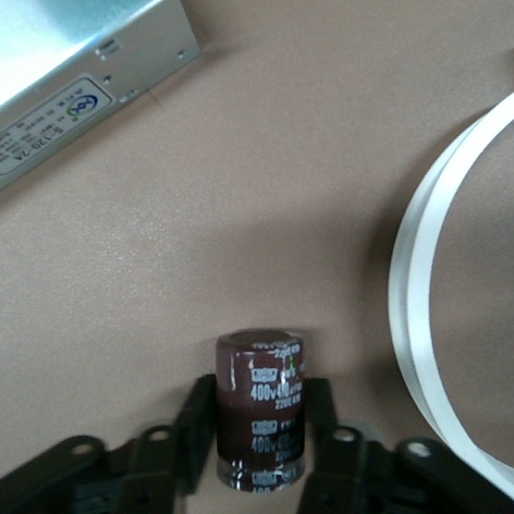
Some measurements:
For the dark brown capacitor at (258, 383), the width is 2.8 cm.
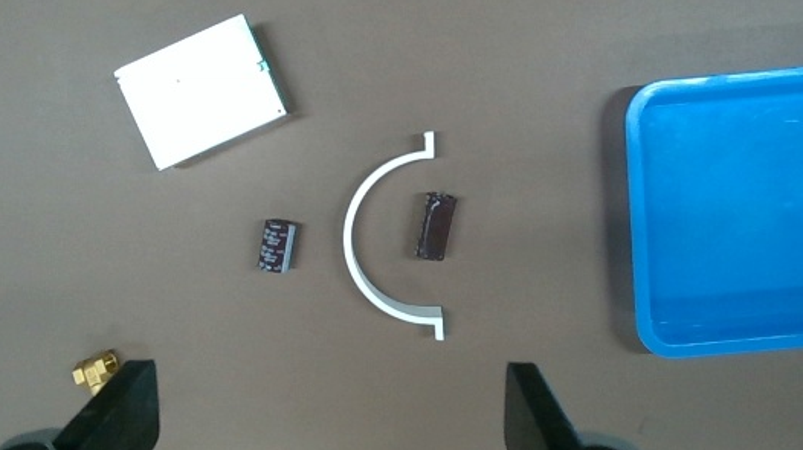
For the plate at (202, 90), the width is 13.1 cm.
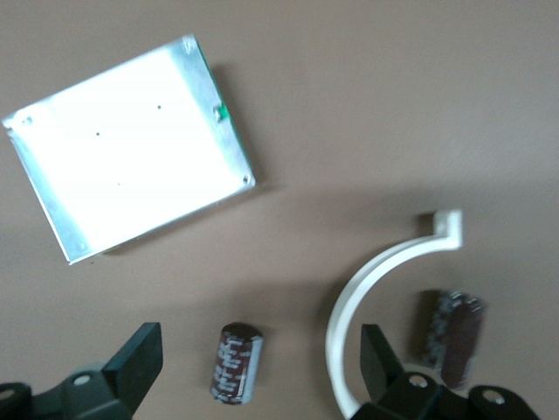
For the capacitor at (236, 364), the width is 2.9 cm.
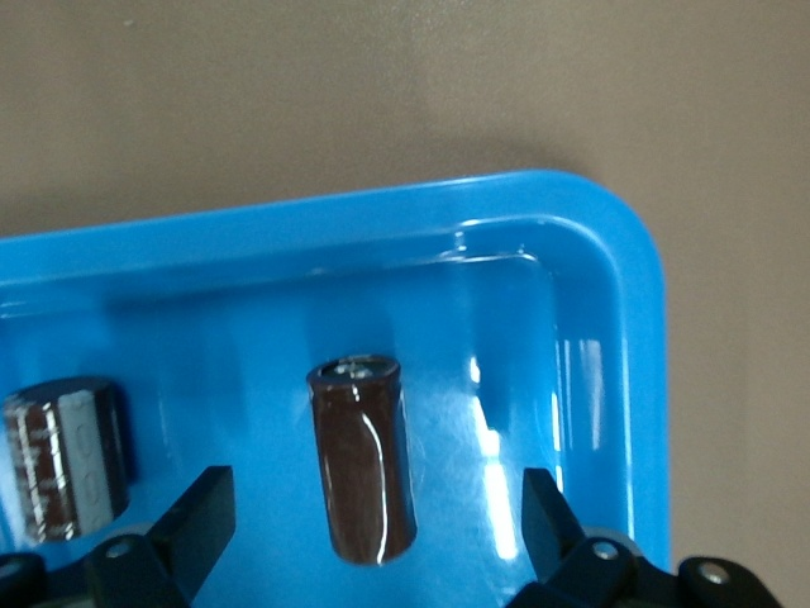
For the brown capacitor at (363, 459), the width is 2.8 cm.
